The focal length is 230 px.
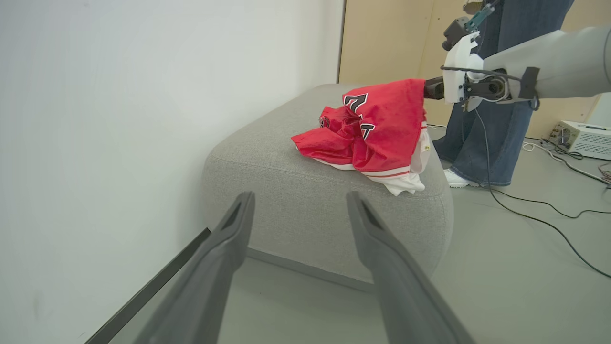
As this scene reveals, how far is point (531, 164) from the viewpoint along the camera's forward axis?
3.859ft

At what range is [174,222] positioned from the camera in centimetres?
59.5

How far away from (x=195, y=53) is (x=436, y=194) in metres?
0.584

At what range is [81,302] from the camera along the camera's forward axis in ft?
1.344

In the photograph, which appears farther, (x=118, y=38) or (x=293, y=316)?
(x=293, y=316)

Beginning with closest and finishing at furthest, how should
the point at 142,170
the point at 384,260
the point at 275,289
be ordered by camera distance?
the point at 384,260 < the point at 142,170 < the point at 275,289

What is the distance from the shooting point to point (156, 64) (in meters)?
0.450

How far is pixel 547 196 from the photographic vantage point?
2.986 ft

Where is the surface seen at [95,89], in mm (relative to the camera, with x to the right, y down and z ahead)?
(-338, -123, 362)

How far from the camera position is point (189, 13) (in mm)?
485

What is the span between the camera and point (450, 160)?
3.311ft

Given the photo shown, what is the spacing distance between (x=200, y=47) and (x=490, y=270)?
940mm

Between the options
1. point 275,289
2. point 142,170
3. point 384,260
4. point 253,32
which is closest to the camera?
point 384,260

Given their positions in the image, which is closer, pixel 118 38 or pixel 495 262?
pixel 118 38

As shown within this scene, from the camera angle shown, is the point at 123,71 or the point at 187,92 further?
the point at 187,92

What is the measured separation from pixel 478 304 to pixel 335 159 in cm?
49.6

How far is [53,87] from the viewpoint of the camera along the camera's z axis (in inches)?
12.20

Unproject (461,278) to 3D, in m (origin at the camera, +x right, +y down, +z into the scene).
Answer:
(0.411, 0.295, 0.579)

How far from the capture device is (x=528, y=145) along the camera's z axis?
1412 millimetres

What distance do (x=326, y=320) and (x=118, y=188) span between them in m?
0.520

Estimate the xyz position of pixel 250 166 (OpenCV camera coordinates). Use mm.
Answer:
(-111, 4, 486)

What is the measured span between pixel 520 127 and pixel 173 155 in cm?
106.1

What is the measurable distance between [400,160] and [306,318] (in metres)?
0.416
